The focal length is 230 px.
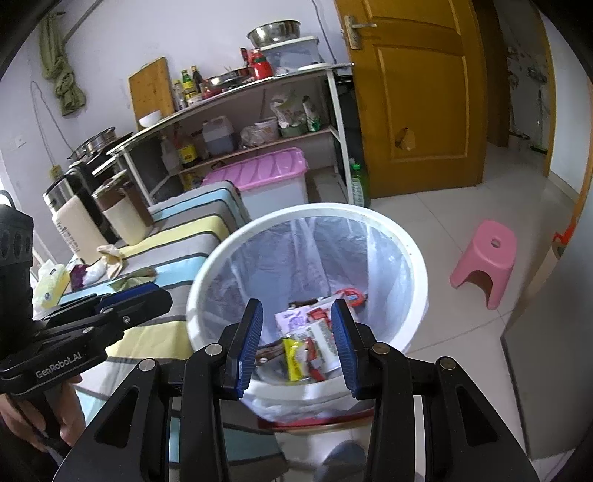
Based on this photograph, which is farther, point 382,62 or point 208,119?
point 208,119

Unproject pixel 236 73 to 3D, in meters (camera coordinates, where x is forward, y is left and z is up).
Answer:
(0.726, 0.244, 0.736)

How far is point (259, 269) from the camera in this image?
1.059 ft

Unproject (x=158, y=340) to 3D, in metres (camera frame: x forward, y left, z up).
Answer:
(0.198, 0.145, -0.097)

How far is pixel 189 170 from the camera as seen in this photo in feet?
3.976

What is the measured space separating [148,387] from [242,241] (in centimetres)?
25.1

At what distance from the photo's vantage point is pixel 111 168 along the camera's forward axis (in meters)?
0.898

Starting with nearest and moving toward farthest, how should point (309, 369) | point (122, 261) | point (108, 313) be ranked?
1. point (108, 313)
2. point (309, 369)
3. point (122, 261)

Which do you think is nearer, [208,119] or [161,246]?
[161,246]

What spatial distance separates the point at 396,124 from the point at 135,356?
1232 mm

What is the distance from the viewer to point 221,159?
45.53 inches

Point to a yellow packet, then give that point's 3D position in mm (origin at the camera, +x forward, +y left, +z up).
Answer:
(291, 354), at (226, 3, -113)

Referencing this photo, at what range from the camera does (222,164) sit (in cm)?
124.5

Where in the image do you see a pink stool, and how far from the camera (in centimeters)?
(486, 263), 53.2 centimeters

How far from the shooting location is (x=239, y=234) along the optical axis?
29.4 cm

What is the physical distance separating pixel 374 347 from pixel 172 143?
1407mm

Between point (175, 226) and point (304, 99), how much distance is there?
1.000m

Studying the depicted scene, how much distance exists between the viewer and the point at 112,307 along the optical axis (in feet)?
0.350

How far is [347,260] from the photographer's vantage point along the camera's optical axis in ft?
1.081
